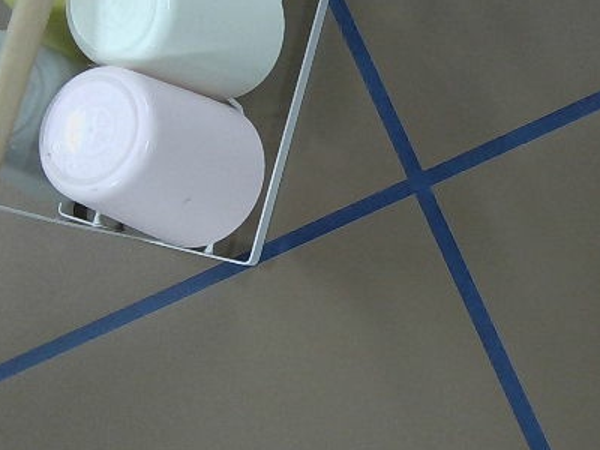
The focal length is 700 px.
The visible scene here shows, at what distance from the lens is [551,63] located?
0.396 meters

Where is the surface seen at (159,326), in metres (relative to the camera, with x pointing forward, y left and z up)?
(0.441, 0.086, -0.062)

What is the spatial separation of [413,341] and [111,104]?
0.709 feet

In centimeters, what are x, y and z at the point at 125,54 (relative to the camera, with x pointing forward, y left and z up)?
(29.3, 7.3, 7.1)

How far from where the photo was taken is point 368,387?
404mm

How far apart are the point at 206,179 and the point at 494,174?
179mm

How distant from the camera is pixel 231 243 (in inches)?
17.01

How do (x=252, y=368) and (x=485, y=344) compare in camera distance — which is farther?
(x=252, y=368)

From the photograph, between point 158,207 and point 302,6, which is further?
point 302,6

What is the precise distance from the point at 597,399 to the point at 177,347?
0.244 metres

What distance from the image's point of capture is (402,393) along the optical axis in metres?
0.399

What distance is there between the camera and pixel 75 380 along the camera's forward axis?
45.1 cm

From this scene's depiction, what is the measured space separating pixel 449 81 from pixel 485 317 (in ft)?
0.460

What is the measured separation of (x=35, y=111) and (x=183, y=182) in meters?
0.070

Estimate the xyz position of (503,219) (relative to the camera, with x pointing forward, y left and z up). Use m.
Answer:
(0.394, -0.117, 0.003)

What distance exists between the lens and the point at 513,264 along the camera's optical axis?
1.280ft

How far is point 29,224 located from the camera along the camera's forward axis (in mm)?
473

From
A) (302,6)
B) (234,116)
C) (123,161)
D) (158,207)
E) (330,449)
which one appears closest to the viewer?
(123,161)

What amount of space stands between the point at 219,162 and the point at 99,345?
193 millimetres

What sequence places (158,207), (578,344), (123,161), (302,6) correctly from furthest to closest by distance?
(302,6)
(578,344)
(158,207)
(123,161)

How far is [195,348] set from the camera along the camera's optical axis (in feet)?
1.422

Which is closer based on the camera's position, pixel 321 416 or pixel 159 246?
pixel 321 416

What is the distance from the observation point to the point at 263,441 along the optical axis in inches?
16.40
